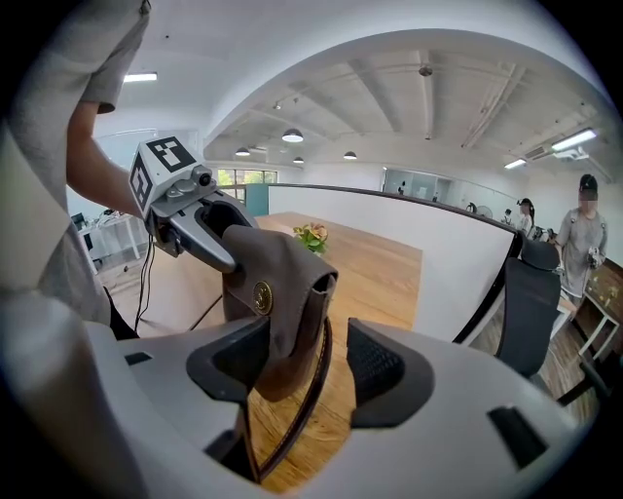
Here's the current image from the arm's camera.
depth gap pixel (251, 114) vs pixel (239, 271): 320 cm
camera depth of pixel (303, 114): 376 cm
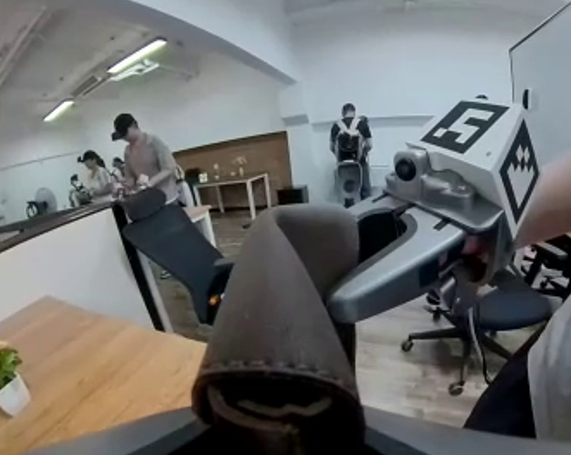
depth gap pixel (216, 193) vs pixel (340, 102): 107 cm
camera depth of pixel (56, 247): 85 cm
